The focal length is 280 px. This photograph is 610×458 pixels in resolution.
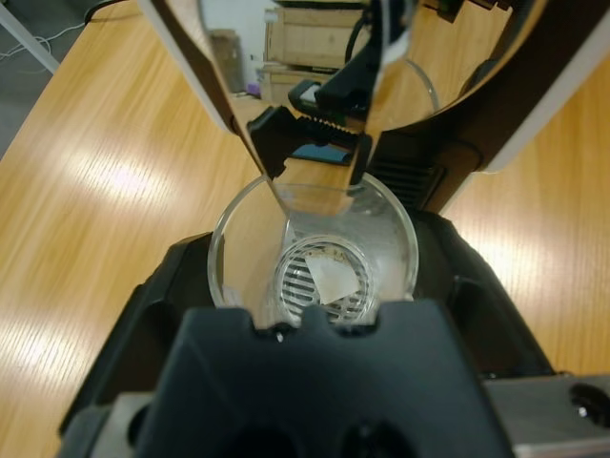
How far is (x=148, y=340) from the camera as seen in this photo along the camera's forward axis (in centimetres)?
7.5

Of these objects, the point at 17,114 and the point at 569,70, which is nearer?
the point at 569,70

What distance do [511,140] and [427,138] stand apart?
0.021m

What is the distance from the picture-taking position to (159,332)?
3.09 inches

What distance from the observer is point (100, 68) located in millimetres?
297

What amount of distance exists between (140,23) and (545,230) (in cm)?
44.2

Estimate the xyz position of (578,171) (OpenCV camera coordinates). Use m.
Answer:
(0.195, -0.056, 0.203)

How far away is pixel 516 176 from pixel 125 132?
337 mm

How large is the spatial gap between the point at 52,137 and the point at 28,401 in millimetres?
241

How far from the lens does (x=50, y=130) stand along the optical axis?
11.04 inches

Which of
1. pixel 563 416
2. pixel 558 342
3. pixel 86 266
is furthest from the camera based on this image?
pixel 86 266

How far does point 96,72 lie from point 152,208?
191 millimetres

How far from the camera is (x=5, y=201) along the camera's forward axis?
0.859 feet

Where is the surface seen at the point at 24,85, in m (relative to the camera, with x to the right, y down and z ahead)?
(-1.568, -0.883, 1.469)

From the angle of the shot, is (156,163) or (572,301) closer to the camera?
(572,301)

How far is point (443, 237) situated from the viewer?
0.095m

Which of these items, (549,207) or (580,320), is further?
(549,207)

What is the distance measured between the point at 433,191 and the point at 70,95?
1.240 ft

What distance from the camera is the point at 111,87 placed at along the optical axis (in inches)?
11.27

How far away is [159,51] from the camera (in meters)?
0.292

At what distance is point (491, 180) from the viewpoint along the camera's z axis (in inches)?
8.22

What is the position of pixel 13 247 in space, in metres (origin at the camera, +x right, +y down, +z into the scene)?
(-0.266, 0.000, 0.245)

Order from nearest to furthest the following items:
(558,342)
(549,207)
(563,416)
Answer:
(563,416) < (558,342) < (549,207)
